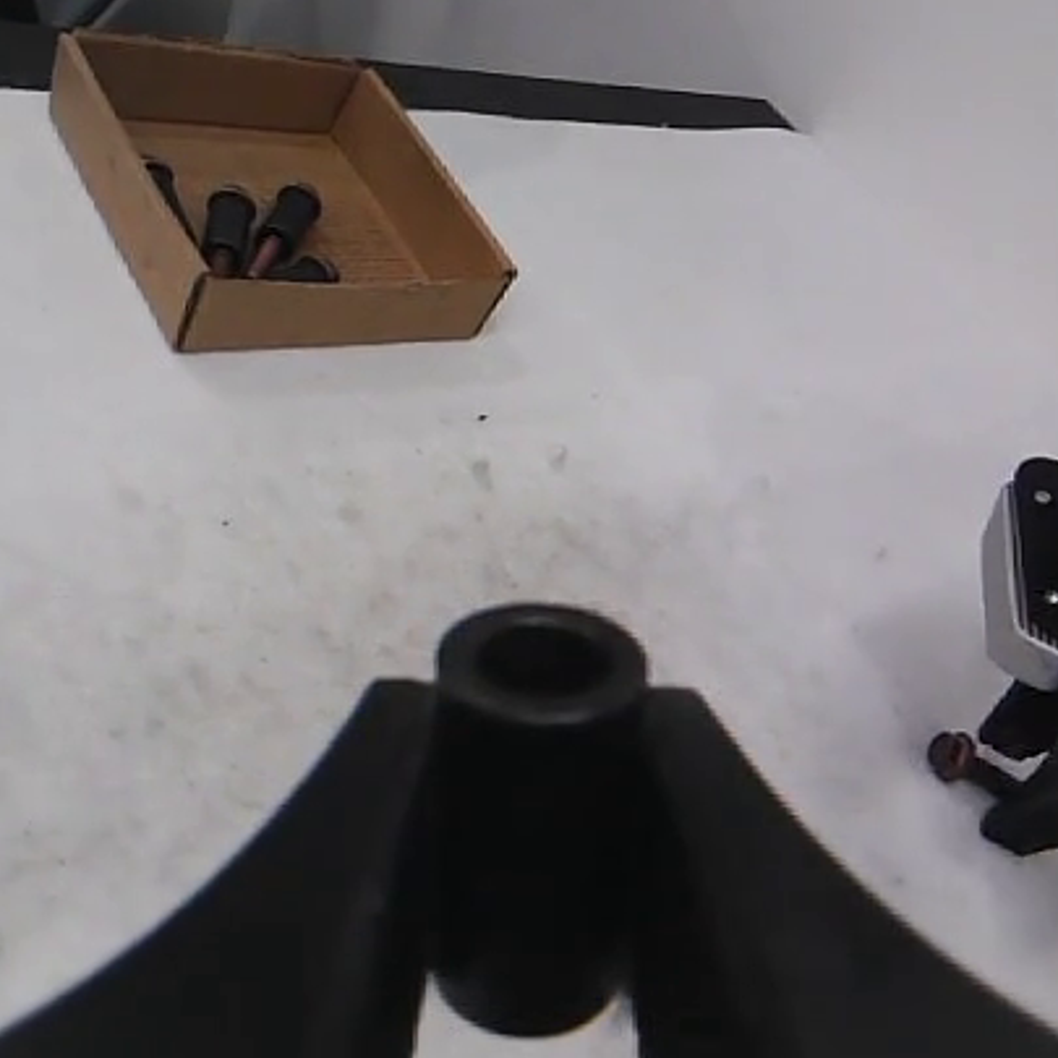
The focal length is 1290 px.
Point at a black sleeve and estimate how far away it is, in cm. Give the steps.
Location: (536, 821)
Edges: (538, 604), (538, 1035)
Size in pixels = 1035 - 604 = 431 px
True size ~ 3.7 cm
Distance = focal length * true size / size in pixels = 1290 * 3.7 / 431 = 11.1 cm
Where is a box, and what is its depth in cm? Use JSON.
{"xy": [343, 309], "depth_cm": 52.0}
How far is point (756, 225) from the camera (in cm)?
81.1
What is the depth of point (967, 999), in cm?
7.1
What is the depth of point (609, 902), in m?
0.109
